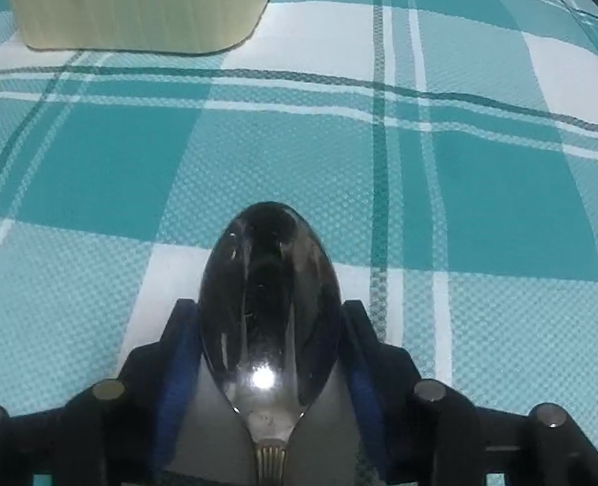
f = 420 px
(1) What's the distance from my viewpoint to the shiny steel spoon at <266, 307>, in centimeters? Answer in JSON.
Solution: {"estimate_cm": 9.7}
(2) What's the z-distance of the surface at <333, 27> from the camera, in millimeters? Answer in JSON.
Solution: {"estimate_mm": 211}
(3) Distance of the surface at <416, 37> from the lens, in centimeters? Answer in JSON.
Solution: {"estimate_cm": 20.9}
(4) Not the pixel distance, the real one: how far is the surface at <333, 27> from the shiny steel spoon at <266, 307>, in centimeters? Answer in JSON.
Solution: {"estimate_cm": 17.7}
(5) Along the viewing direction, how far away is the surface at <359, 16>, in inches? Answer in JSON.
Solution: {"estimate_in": 8.5}
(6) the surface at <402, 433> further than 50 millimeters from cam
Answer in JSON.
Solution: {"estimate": true}
